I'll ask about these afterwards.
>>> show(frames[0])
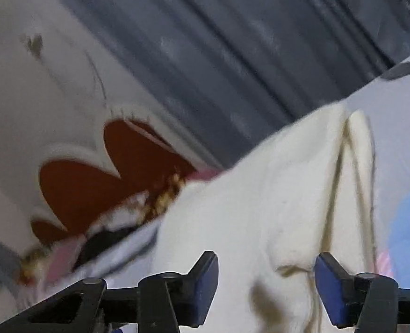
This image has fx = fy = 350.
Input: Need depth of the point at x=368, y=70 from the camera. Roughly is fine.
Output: Roughly 1.1 m from the viewpoint.
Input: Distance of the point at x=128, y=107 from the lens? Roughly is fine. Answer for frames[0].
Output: 1.5 m or so.
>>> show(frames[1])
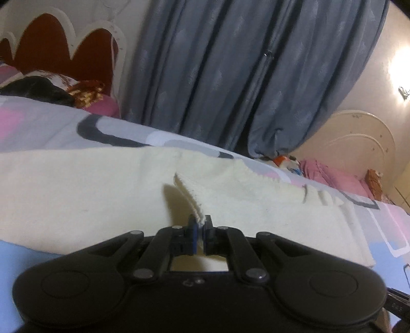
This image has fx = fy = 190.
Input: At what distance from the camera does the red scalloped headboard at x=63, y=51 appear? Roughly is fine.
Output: Depth: 0.8 m.
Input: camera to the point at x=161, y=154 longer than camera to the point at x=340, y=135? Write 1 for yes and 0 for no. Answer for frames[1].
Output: 0
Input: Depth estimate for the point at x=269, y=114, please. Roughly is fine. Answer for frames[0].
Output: 1.2 m or so.
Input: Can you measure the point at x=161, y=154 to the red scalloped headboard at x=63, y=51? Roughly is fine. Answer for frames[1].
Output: Looks like 1.2 m.
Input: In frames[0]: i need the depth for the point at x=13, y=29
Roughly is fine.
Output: 1.4 m.
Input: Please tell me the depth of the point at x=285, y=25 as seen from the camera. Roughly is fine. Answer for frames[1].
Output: Somewhere near 0.8 m.
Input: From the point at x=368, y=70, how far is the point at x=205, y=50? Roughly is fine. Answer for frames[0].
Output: Roughly 0.6 m in a straight line.
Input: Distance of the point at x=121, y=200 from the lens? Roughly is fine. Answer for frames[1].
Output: The point at x=121, y=200 sits about 0.2 m away.
